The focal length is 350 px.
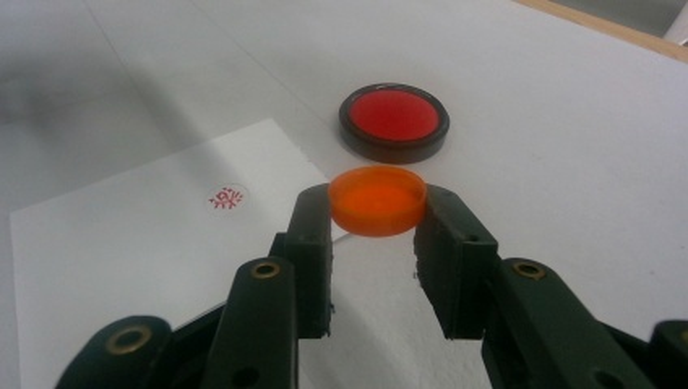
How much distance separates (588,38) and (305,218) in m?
0.370

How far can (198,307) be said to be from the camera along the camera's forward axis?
14.7cm

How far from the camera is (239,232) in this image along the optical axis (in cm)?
17.3

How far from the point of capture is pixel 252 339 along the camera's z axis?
0.052 metres

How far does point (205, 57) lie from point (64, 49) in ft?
0.394

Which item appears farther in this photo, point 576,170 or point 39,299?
point 576,170

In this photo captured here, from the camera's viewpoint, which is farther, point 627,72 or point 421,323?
point 627,72

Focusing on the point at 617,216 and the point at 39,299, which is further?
the point at 617,216

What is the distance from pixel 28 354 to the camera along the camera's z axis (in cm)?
13.4

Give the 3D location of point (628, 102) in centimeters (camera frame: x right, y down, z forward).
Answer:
(20.8, -6.6, 25.5)

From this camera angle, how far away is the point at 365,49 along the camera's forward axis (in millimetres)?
304

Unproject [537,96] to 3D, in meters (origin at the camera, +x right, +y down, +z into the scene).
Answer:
(0.144, -0.072, 0.259)

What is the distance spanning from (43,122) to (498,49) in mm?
351

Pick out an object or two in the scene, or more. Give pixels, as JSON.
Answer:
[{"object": "shallow orange cap", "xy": [377, 200]}]

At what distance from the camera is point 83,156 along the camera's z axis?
208 millimetres

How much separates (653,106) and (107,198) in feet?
1.182

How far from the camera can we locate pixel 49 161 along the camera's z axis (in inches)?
8.05

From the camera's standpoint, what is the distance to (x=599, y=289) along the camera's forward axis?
155 mm
